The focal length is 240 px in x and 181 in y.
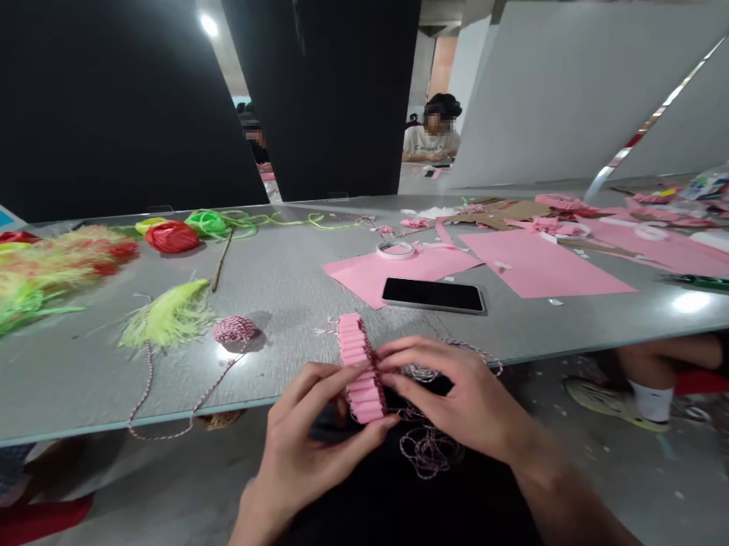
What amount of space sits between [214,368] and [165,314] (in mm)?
165

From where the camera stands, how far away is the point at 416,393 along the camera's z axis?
208mm

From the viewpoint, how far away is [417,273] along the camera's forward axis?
19.38 inches

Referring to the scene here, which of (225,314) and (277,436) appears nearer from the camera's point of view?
(277,436)

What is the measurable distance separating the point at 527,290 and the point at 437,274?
0.163 meters

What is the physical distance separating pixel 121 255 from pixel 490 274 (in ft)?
2.857

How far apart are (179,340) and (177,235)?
1.301 feet

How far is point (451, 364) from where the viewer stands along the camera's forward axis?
0.200 m

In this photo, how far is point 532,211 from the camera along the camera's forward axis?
0.761 m

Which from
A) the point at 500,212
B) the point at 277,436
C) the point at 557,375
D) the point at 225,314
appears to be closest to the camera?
the point at 277,436

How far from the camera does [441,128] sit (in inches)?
65.45

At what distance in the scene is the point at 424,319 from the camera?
15.33 inches

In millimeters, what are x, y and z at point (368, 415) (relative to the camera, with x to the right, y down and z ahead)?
(3, 157, 199)

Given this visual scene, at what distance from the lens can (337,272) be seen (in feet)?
1.648

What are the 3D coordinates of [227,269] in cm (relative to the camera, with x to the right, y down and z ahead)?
(-30.9, -1.0, 53.1)

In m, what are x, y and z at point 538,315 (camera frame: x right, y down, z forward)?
(0.283, 0.092, 0.399)

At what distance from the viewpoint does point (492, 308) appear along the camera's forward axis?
0.414 metres

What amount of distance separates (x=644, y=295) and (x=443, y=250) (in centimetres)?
36.5

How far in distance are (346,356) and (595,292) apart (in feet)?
1.641

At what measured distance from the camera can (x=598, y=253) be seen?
0.579 m

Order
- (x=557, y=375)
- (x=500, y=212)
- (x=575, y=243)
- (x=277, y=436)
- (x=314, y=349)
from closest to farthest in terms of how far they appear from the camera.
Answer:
(x=277, y=436)
(x=314, y=349)
(x=575, y=243)
(x=500, y=212)
(x=557, y=375)

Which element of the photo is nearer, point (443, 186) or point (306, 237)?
point (306, 237)

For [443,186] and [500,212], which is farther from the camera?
[443,186]
